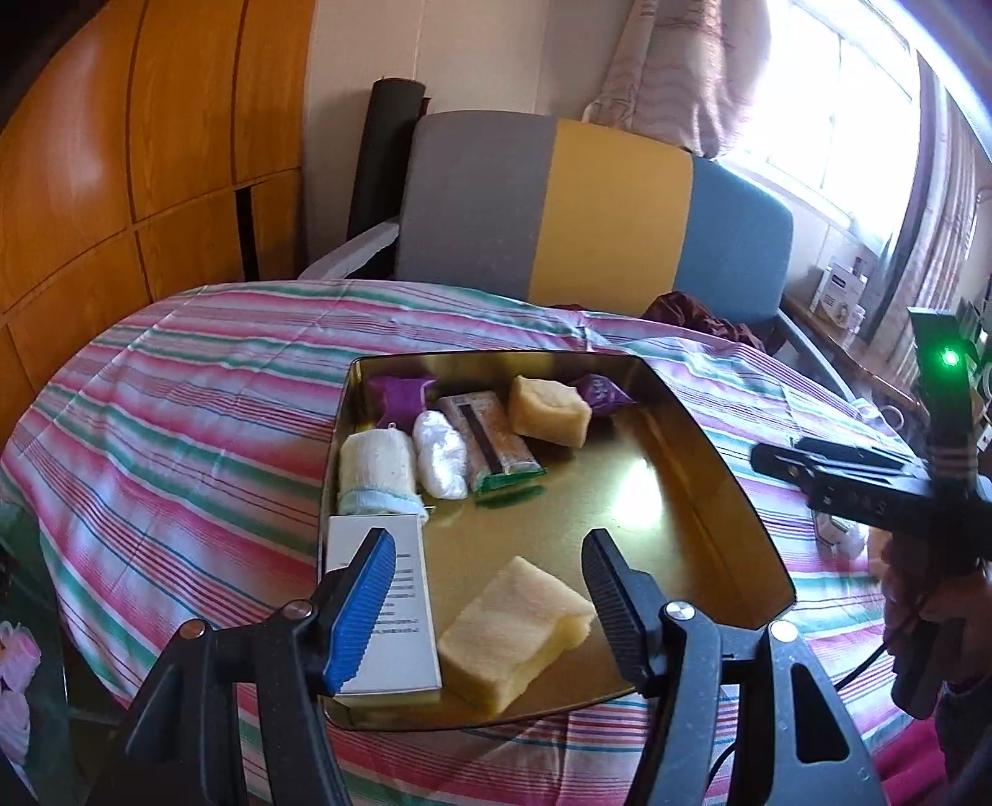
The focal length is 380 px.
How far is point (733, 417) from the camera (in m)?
0.404
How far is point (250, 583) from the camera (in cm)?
20.4
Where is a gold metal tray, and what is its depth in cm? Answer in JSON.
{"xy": [649, 480], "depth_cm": 30.8}
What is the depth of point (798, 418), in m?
0.432
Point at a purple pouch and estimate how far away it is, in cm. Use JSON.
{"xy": [597, 390], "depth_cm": 32.7}
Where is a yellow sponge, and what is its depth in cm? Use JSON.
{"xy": [528, 617], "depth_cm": 16.5}
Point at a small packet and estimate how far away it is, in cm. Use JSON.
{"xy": [501, 460], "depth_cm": 27.8}
